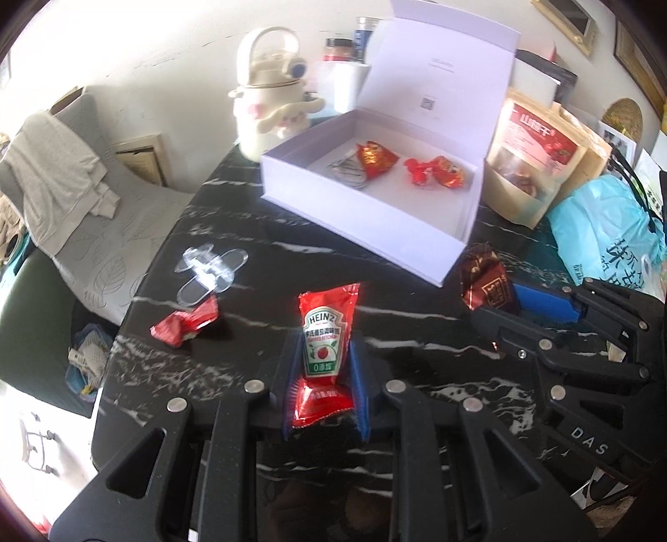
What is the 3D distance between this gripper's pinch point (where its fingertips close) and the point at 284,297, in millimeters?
93

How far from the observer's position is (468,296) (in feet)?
0.429

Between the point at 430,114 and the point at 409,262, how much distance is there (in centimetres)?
25.5

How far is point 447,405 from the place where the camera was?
0.069m

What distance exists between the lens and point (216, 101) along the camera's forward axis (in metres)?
0.567

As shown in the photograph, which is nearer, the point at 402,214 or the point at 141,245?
the point at 402,214

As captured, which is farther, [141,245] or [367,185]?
[141,245]

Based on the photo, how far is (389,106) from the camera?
34.0cm

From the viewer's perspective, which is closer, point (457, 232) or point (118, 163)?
point (457, 232)

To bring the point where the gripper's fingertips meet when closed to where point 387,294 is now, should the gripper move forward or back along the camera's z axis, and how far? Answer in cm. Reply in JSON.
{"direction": "forward", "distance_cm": 9.3}

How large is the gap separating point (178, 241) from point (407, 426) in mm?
277

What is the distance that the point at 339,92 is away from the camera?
0.396 metres

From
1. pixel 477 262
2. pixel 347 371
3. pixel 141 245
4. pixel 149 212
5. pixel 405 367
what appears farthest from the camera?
pixel 149 212

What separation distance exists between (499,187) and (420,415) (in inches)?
14.01

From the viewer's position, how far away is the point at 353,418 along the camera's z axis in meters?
0.159

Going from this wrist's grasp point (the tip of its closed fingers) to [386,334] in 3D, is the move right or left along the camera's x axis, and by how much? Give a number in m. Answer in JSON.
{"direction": "right", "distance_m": 0.051}

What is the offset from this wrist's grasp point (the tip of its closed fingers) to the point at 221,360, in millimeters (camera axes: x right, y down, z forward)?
(-80, 38, 49)

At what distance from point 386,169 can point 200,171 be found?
2.296 feet

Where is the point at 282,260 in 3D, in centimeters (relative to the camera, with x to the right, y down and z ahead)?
(-4.0, -0.6, 24.1)

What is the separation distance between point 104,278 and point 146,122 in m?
0.531

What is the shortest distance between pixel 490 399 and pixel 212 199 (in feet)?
1.213

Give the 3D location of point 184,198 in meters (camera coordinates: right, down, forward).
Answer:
(-0.456, -0.224, 0.724)

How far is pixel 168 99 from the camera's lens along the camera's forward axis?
54.8 centimetres

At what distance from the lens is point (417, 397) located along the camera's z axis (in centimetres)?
7.1

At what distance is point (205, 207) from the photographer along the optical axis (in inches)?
11.22

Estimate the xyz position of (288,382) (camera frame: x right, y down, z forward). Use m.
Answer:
(-0.013, 0.040, 0.082)

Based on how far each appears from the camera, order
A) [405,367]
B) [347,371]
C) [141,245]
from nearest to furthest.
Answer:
[347,371] < [405,367] < [141,245]
